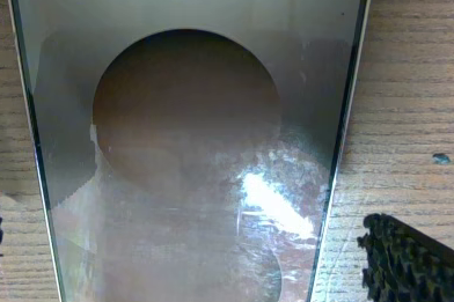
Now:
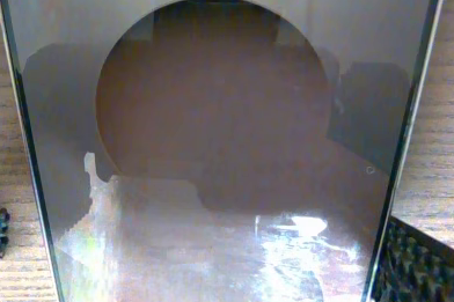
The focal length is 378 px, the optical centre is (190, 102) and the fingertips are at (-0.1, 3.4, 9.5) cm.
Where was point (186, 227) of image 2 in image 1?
[166, 213]
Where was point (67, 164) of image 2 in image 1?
[68, 161]
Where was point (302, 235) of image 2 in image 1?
[262, 219]
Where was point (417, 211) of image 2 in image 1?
[358, 200]
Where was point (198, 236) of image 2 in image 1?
[176, 221]
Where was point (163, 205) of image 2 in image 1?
[147, 194]
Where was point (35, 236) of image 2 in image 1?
[37, 224]
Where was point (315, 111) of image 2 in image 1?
[269, 120]
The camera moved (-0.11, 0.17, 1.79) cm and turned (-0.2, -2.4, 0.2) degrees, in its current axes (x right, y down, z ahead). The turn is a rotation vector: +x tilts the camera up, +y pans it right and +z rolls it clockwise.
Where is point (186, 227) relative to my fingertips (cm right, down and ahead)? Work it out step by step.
Match in image 1: (166, 213)
Lens distortion: small
Without the rotation = (166, 213) rotated by (0.2, 2.4, -0.2) degrees = (182, 211)
Parallax in y = 211 − 227 = -16 px
Pixels from centre = 211 − 102 = 109 px
Depth = (focal length × move down − pixels from centre × move ahead) / parallax = (378 × 0.17 − 109 × 1.79) / (-16) = (64.26 − 195.11) / (-16) = -130.85 / (-16) = 8.2 cm
Right of the camera = (x − centre x) × depth / focal length = (186 − 190) × 8.2 / 378 = -0.1 cm
Down from the camera = (y − centre y) × depth / focal length = (227 − 102) × 8.2 / 378 = 2.7 cm
From the fingertips = (right, down, depth) − fingertips = (-0.1, 2.7, 8.2) − (-0.1, 3.4, 9.5) = (0.0, -0.7, -1.3) cm
Between the fingers? maybe
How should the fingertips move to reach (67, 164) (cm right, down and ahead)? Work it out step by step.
Match in image 1: (68, 161)
Lens distortion: small, but the point shifts too little to triangulate reliably
Depth ≈ 8.3 cm
Right of the camera = (x − centre x) × depth / focal length = (67 − 190) × 8.3 / 378 = -2.7 cm
Down from the camera = (y − centre y) × depth / focal length = (164 − 102) × 8.3 / 378 = 1.4 cm
From the fingertips = (right, down, depth) − fingertips = (-2.7, 1.4, 8.3) − (-0.1, 3.4, 9.5) = (-2.6, -2.0, -1.2) cm
Between the fingers? no
